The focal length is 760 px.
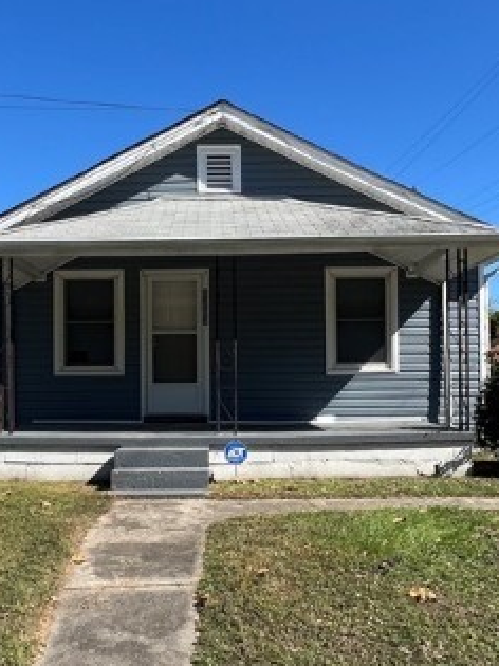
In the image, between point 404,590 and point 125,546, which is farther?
point 125,546

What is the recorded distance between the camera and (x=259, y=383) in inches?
422

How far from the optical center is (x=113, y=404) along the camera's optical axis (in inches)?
420

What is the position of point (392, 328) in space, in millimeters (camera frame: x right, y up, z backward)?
(1945, 43, -10817)

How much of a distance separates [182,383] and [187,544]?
16.4ft

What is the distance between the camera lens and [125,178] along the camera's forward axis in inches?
436

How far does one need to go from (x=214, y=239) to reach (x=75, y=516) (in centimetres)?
364

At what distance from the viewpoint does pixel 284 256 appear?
34.9 feet

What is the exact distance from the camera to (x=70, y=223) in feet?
33.6

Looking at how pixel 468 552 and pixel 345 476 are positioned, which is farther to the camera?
pixel 345 476

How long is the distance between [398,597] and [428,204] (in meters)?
7.77

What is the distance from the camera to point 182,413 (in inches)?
424

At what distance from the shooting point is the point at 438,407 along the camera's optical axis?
1087 cm

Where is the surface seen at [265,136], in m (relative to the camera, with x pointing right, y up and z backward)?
(0.19, 2.85, -11.35)

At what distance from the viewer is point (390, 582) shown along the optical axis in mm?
4803

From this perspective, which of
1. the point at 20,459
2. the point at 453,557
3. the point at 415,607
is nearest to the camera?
the point at 415,607

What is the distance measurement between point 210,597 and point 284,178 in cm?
784

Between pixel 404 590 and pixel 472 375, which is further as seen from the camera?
pixel 472 375

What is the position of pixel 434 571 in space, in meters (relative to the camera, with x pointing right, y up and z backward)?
(1.19, -1.56, -5.01)

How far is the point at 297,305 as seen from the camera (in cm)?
1076

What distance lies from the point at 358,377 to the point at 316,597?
6415mm

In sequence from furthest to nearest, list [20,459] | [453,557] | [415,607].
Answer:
[20,459], [453,557], [415,607]

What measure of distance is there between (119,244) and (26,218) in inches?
95.0
